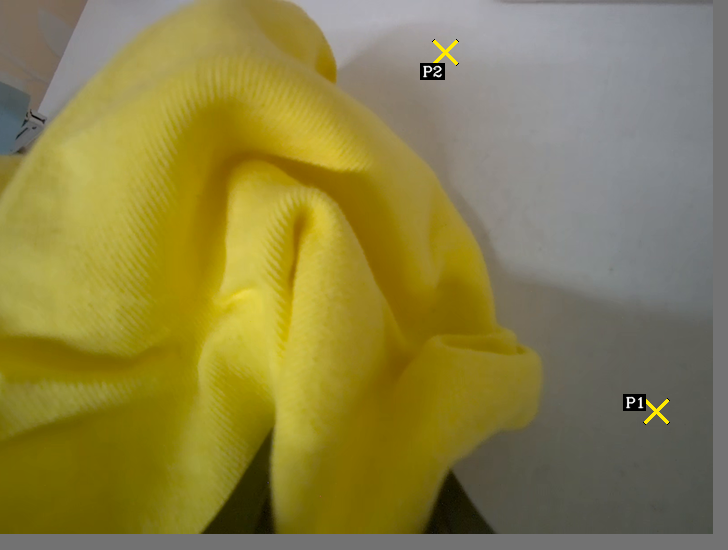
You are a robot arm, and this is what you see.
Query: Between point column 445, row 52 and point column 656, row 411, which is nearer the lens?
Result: point column 656, row 411
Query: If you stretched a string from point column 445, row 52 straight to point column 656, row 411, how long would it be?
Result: roughly 152 mm
